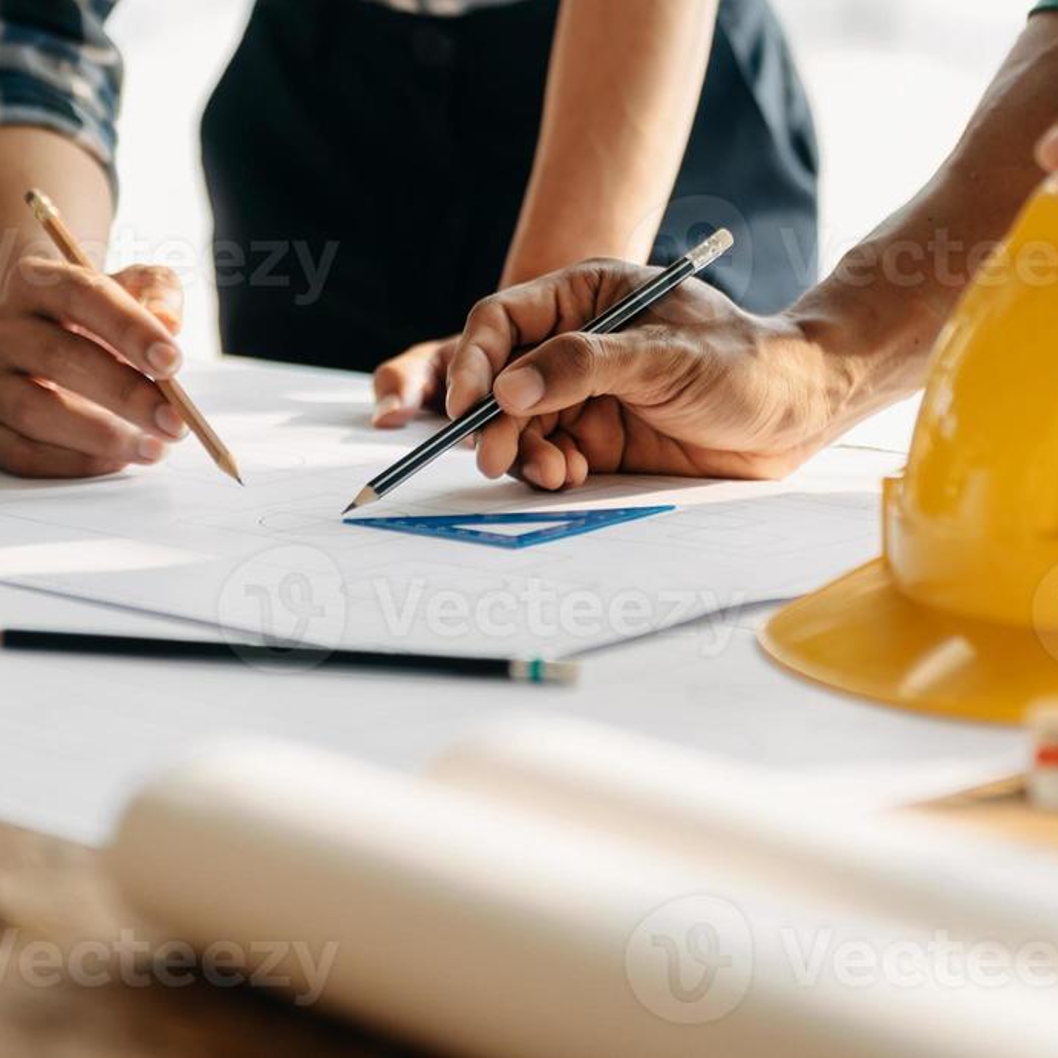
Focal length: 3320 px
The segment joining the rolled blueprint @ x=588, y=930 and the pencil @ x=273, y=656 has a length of 27.3 cm.
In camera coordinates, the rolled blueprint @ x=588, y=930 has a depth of 75.9 cm.
